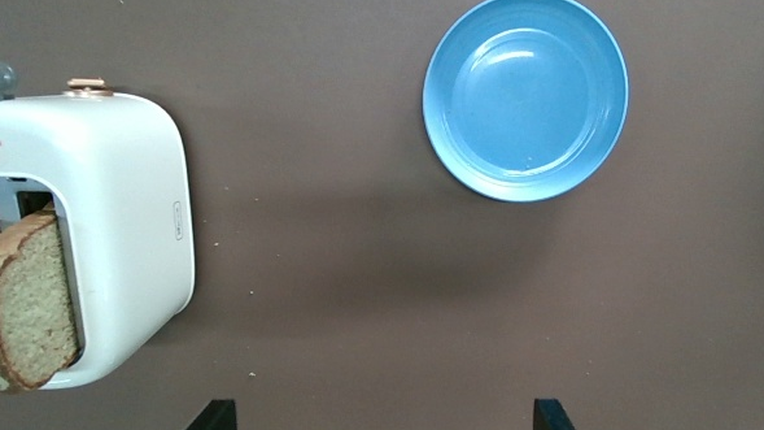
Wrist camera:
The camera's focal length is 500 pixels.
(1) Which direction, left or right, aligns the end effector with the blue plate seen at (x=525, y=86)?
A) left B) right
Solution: B
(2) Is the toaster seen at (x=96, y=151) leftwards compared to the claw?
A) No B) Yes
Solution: B
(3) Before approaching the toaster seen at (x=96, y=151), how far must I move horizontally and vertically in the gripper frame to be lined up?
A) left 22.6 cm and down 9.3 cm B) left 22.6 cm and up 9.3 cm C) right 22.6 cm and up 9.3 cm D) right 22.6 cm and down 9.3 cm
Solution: B
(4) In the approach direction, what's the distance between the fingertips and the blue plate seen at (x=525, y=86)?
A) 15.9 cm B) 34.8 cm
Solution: B
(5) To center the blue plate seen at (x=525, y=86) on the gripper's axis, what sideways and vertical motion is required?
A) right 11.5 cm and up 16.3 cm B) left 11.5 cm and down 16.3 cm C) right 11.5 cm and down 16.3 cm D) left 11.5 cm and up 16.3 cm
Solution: A
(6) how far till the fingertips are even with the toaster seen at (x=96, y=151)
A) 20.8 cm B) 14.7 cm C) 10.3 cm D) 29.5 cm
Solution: A
